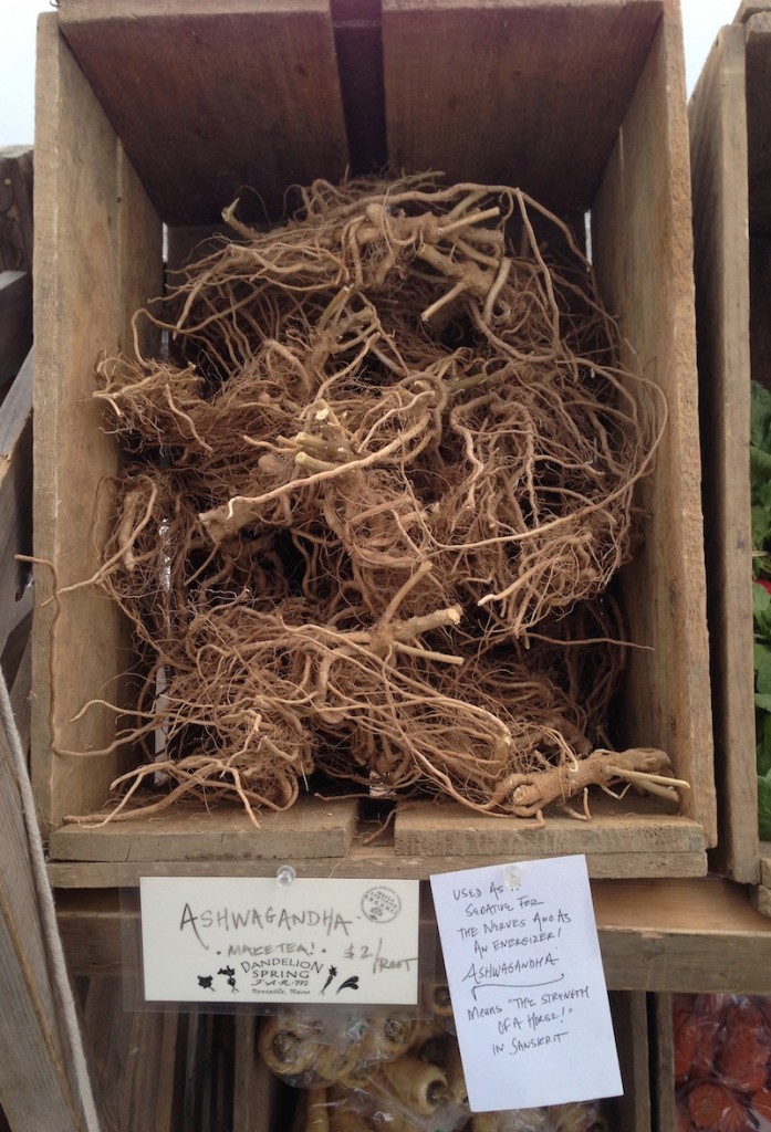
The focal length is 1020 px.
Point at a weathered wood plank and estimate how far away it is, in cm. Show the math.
Position in the image: (723, 432)
Endpoints: (723, 32), (743, 881)
Apparent size = √((743 - 723)² + (881 - 32)²) = 849 px
True size ≈ 45.0 cm
Depth = focal length · true size / apparent size = 1020 · 45.0 / 849 = 54.1 cm
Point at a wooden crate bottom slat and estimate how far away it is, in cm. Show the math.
Position in the image: (388, 850)
Endpoints: (49, 846), (701, 837)
Apparent size = √((701 - 49)² + (846 - 837)²) = 652 px
True size ≈ 31.6 cm
Depth = focal length · true size / apparent size = 1020 · 31.6 / 652 = 49.4 cm
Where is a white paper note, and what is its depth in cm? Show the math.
Position in the image: (280, 940)
Endpoints: (142, 937), (416, 942)
Apparent size = √((416 - 142)² + (942 - 937)²) = 274 px
True size ≈ 13.3 cm
Depth = focal length · true size / apparent size = 1020 · 13.3 / 274 = 49.5 cm
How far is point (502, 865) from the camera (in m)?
0.49
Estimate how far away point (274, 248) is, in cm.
61.4
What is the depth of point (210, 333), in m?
0.66
